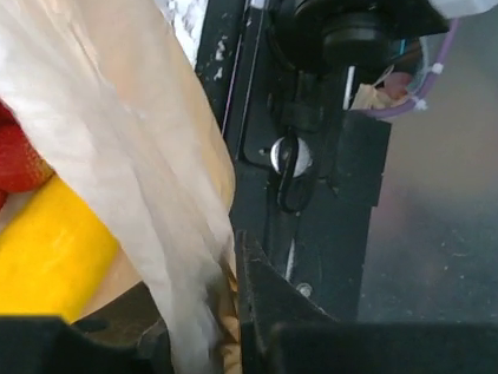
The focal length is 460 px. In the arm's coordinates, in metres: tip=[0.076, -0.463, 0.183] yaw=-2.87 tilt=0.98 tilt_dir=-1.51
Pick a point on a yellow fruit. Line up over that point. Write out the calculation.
Yellow fruit: pixel (44, 267)
Spot straight below the gripper: (159, 231)
Offset right in the image: about -0.065 m
Offset up in the image: about -0.017 m
Image right, in the arm's axes = (cos(yaw), sin(yaw)) = (cos(-2.87), sin(-2.87)) = (-0.963, -0.268)
Image up, in the arm's axes = (-sin(yaw), cos(yaw)) = (0.268, -0.963)
Move = offset right * image right + offset up * image up = -0.065 * (-0.963, -0.268) + (-0.017) * (0.268, -0.963) = (0.058, 0.034) m
New position = tip + move = (0.076, -0.463) + (0.058, 0.034) = (0.134, -0.429) m
Length of the move = sqrt(0.058^2 + 0.034^2) = 0.067 m
Already lined up (within 0.02 m)? 0.067 >= 0.02, so no
